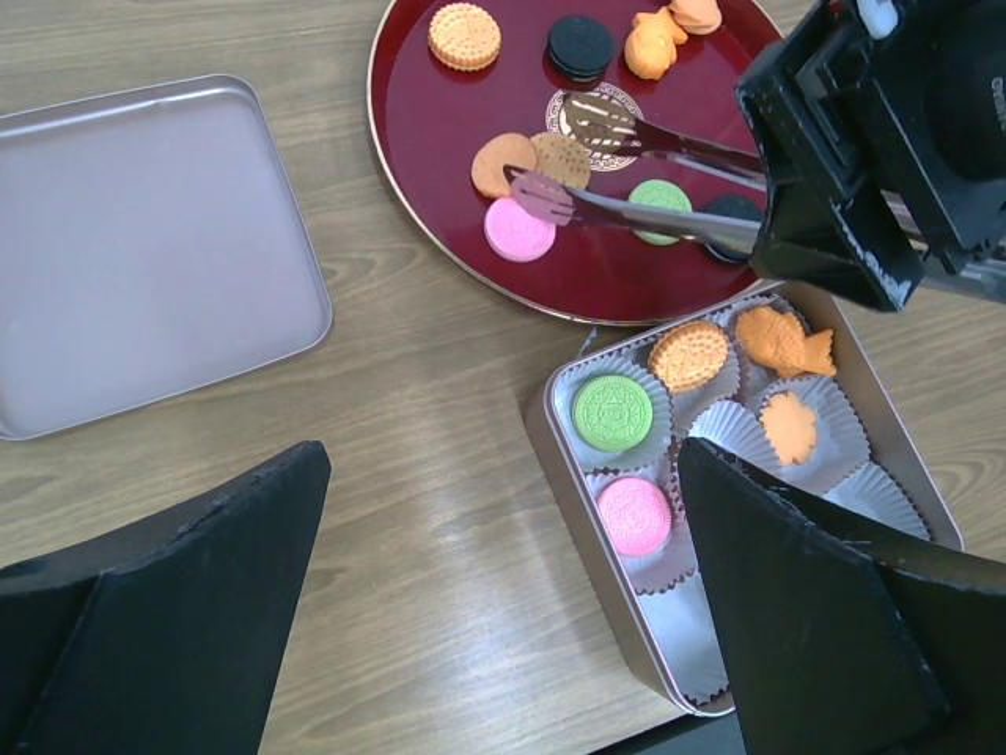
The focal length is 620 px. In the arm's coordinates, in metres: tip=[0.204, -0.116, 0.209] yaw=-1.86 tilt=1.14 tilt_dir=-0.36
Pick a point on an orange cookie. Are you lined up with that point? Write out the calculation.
Orange cookie: pixel (466, 38)
Where the gripper would land if it went straight down: (453, 506)
Offset right in the image ≈ 0.002 m
Offset up in the image ≈ 0.296 m
Image right, in the arm's axes = (cos(yaw), sin(yaw)) = (cos(-1.86), sin(-1.86)) = (-0.285, -0.958)
Image up, in the arm's axes = (-sin(yaw), cos(yaw)) = (0.958, -0.285)
Move = offset right × image right + offset up × image up = 0.002 × (-0.285, -0.958) + 0.296 × (0.958, -0.285) = (0.283, -0.086) m
New position = tip + move = (0.204, -0.116) + (0.283, -0.086) = (0.487, -0.202) m
Distance to move = √(0.283² + (-0.086)²) = 0.296 m
Lined up (within 0.02 m)? 0.296 ≥ 0.02, so no
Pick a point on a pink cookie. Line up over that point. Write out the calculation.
Pink cookie: pixel (519, 236)
Where the gripper would land if it went straight down: (453, 506)
Offset right in the image ≈ 0.037 m
Offset up in the image ≈ 0.160 m
Image right, in the arm's axes = (cos(yaw), sin(yaw)) = (cos(-1.86), sin(-1.86)) = (-0.285, -0.958)
Image up, in the arm's axes = (-sin(yaw), cos(yaw)) = (0.958, -0.285)
Move = offset right × image right + offset up × image up = 0.037 × (-0.285, -0.958) + 0.160 × (0.958, -0.285) = (0.143, -0.081) m
New position = tip + move = (0.204, -0.116) + (0.143, -0.081) = (0.347, -0.197) m
Distance to move = √(0.143² + (-0.081)²) = 0.164 m
Already lined up (within 0.02 m)? 0.164 ≥ 0.02, so no
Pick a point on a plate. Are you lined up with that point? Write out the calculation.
Plate: pixel (434, 114)
Where the gripper would land if it went straight down: (453, 506)
Offset right in the image ≈ -0.016 m
Offset up in the image ≈ 0.244 m
Image right, in the arm's axes = (cos(yaw), sin(yaw)) = (cos(-1.86), sin(-1.86)) = (-0.285, -0.958)
Image up, in the arm's axes = (-sin(yaw), cos(yaw)) = (0.958, -0.285)
Move = offset right × image right + offset up × image up = -0.016 × (-0.285, -0.958) + 0.244 × (0.958, -0.285) = (0.238, -0.054) m
New position = tip + move = (0.204, -0.116) + (0.238, -0.054) = (0.442, -0.170) m
Distance to move = √(0.238² + (-0.054)²) = 0.244 m
Lined up (within 0.02 m)? 0.244 ≥ 0.02, so no
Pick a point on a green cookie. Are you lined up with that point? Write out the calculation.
Green cookie: pixel (613, 409)
Where the gripper would land if it went straight down: (453, 506)
Offset right in the image ≈ 0.090 m
Offset up in the image ≈ 0.053 m
Image right, in the arm's axes = (cos(yaw), sin(yaw)) = (cos(-1.86), sin(-1.86)) = (-0.285, -0.958)
Image up, in the arm's axes = (-sin(yaw), cos(yaw)) = (0.958, -0.285)
Move = offset right × image right + offset up × image up = 0.090 × (-0.285, -0.958) + 0.053 × (0.958, -0.285) = (0.025, -0.101) m
New position = tip + move = (0.204, -0.116) + (0.025, -0.101) = (0.229, -0.217) m
Distance to move = √(0.025² + (-0.101)²) = 0.104 m
Lined up (within 0.02 m)? 0.104 ≥ 0.02, so no
